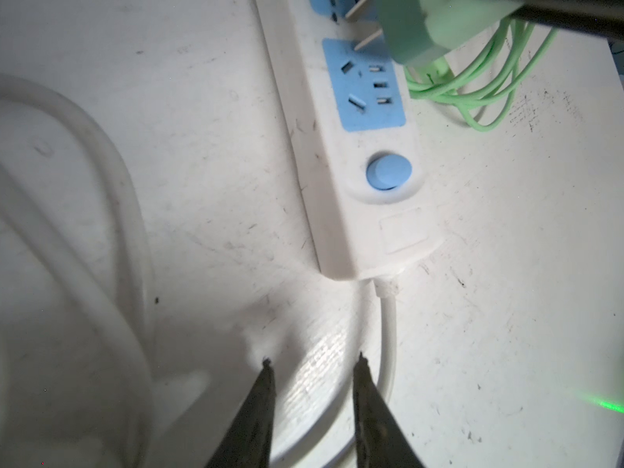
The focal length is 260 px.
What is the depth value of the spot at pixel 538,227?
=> ~20.4 cm
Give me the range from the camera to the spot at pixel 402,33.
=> ~7.7 cm
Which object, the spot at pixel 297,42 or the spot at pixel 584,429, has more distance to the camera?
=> the spot at pixel 584,429
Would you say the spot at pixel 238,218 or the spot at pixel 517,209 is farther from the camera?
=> the spot at pixel 517,209
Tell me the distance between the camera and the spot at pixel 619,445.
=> ~23.2 cm
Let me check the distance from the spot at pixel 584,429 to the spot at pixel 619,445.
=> ~6.6 cm
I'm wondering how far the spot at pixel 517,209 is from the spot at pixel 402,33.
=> ~17.5 cm
